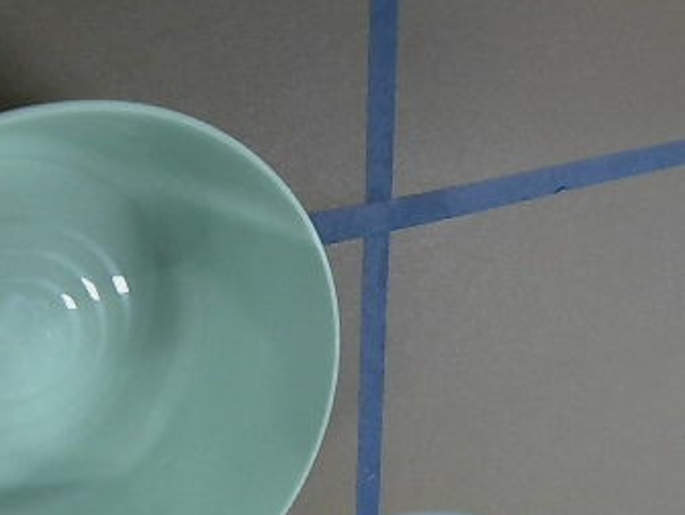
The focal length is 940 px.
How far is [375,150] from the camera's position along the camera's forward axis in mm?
271

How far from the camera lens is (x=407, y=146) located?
0.278 m

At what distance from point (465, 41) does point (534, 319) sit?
0.107m

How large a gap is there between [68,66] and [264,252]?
5.8 cm

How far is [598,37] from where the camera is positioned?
319 millimetres

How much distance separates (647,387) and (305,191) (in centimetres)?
21.1

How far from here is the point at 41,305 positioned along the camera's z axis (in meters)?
0.214

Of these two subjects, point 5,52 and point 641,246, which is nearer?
point 5,52

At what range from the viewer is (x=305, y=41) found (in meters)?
0.247

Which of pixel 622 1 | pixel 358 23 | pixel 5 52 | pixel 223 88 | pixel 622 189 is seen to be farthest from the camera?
pixel 622 189

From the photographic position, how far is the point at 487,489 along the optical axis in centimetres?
34.5

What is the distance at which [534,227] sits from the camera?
0.324 metres

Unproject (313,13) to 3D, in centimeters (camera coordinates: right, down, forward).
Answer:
(-0.7, -6.2, 24.7)

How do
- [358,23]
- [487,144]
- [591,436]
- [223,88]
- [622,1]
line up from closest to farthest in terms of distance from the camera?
[223,88], [358,23], [487,144], [622,1], [591,436]

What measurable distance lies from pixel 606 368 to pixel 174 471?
205mm

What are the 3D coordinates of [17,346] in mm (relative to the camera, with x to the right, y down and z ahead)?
(-73, 20, 212)

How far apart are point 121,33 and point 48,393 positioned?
8.4 cm

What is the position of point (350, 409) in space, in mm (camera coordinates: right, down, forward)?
(3, 47, 290)

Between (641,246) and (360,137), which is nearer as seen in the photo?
(360,137)

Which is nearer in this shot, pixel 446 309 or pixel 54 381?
pixel 54 381

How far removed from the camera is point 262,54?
24.0 cm

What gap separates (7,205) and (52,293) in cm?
2.4

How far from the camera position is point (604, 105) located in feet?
1.082
